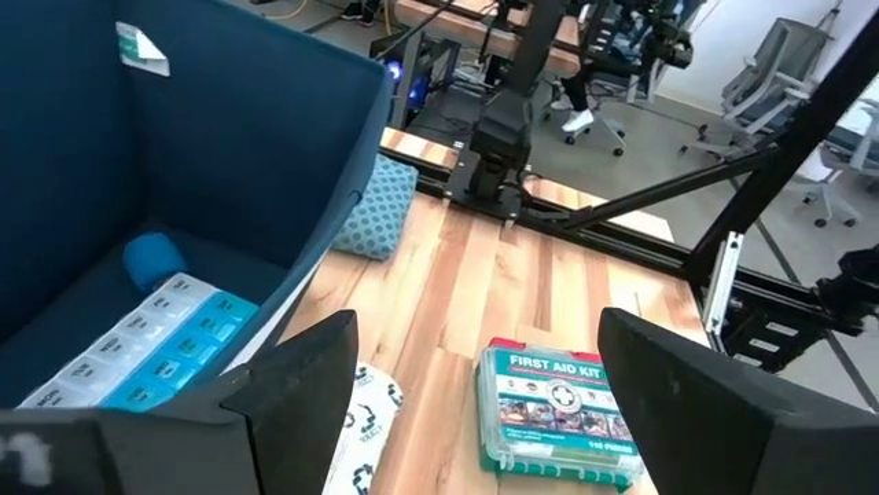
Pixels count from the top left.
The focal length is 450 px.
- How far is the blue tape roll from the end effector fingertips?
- 16.9 inches
